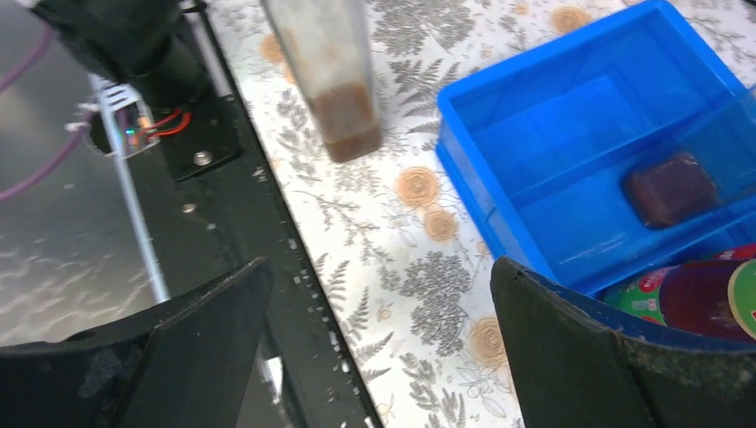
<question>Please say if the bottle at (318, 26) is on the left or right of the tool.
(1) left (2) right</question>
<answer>1</answer>
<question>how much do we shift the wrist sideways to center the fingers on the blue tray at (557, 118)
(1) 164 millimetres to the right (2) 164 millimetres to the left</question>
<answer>1</answer>
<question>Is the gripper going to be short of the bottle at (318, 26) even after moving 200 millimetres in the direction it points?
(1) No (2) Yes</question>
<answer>1</answer>
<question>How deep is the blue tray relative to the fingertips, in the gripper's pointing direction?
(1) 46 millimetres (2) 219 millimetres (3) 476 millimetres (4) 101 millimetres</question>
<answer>2</answer>
